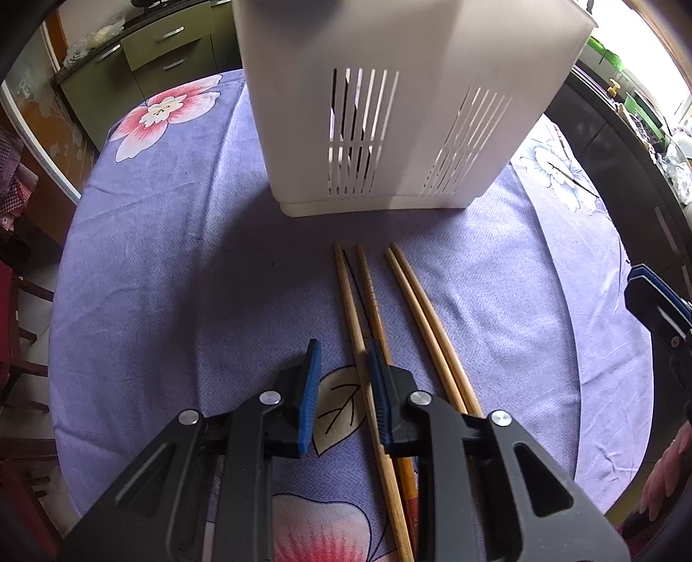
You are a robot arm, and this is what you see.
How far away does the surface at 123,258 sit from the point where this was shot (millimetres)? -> The z-distance from the camera to the surface at 123,258 is 142 mm.
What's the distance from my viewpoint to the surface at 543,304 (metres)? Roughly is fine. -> Along the camera's viewing axis, the surface at 543,304 is 0.15 m out.
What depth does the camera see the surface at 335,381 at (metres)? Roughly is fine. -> The depth of the surface at 335,381 is 0.13 m.
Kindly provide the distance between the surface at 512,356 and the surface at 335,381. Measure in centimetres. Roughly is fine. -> Straight-line distance, the surface at 512,356 to the surface at 335,381: 11 cm.
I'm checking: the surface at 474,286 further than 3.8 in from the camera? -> yes
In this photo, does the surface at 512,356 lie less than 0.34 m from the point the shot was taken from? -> yes
